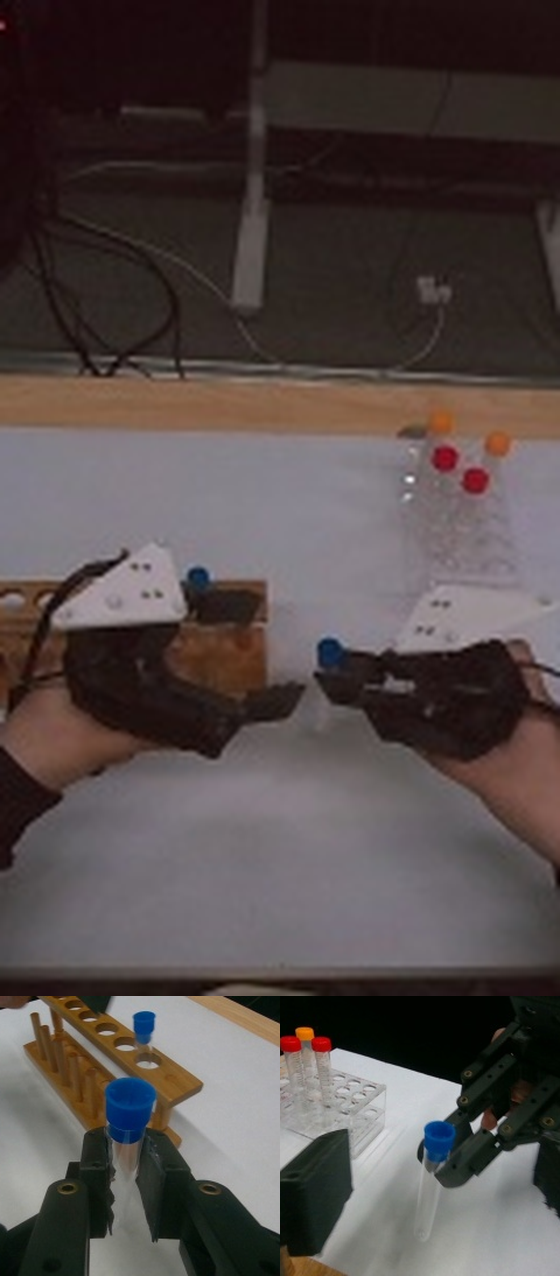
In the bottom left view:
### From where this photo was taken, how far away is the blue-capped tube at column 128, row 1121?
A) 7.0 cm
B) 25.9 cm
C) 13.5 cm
A) 7.0 cm

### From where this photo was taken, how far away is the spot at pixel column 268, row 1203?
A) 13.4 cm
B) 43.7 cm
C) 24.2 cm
C) 24.2 cm

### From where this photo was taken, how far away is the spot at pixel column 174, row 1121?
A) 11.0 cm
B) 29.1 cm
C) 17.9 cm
B) 29.1 cm

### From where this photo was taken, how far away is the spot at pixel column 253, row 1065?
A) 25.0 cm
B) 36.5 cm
B) 36.5 cm

